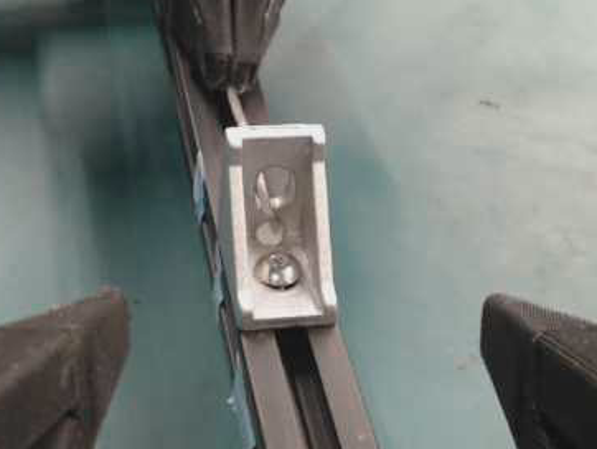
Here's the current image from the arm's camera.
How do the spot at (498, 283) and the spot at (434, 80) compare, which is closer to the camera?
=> spot at (498, 283)
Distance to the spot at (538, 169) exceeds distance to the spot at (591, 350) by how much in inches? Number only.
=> 7.2
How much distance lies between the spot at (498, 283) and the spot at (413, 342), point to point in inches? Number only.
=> 1.3
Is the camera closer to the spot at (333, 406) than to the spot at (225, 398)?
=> yes
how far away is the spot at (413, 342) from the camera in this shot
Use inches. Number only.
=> 9.7
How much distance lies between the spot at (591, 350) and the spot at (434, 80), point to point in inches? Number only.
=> 8.8
